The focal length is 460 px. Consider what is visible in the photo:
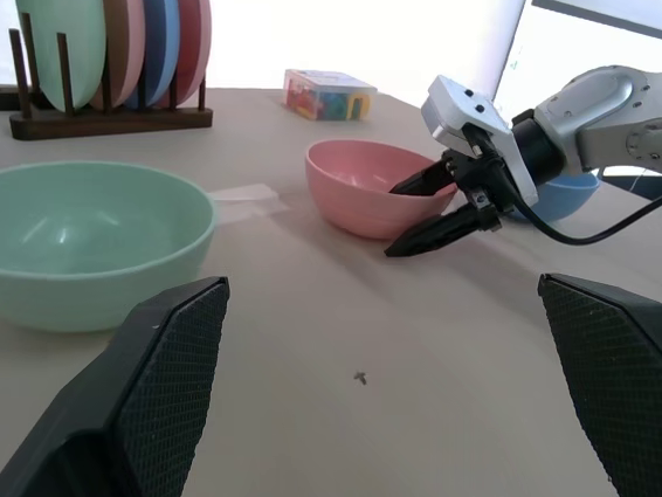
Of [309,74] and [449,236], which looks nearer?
[449,236]

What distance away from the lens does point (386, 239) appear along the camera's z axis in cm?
37.9

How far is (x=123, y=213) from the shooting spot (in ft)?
1.014

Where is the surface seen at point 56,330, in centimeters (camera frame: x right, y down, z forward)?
(-13.3, 4.0, 22.8)

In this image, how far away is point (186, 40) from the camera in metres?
0.501

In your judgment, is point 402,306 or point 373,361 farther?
point 402,306

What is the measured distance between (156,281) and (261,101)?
1.938ft

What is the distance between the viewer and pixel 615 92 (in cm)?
31.4

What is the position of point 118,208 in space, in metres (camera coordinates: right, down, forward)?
(-0.140, -0.026, 0.309)

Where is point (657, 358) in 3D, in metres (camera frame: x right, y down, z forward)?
(0.047, 0.016, 0.064)

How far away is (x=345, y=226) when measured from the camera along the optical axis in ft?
1.240

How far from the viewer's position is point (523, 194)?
322mm

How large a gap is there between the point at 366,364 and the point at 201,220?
127 mm

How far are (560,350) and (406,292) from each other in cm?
23.0

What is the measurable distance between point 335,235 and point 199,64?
28.1 centimetres

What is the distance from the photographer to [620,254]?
44.0 cm

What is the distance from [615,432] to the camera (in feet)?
0.245

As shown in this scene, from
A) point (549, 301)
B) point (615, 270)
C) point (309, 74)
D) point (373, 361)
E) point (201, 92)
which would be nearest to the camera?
point (549, 301)

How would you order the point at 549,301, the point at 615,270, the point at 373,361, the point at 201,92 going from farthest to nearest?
the point at 201,92
the point at 615,270
the point at 373,361
the point at 549,301

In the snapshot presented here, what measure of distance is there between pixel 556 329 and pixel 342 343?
0.179 metres

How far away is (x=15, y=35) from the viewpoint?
17.05 inches

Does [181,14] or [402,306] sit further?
[181,14]

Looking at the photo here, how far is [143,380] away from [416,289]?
0.282 meters
